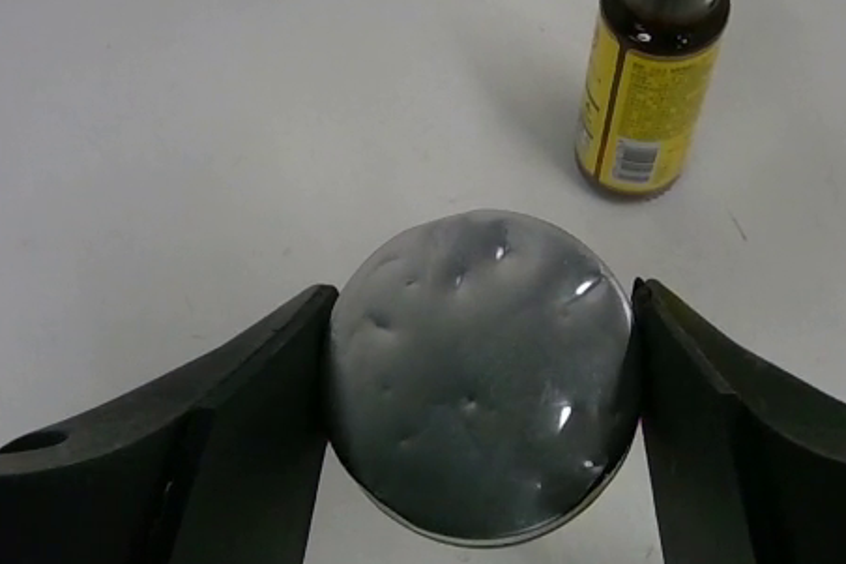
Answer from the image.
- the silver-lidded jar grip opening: 5.4 centimeters
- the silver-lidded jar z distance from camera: 12.1 centimeters
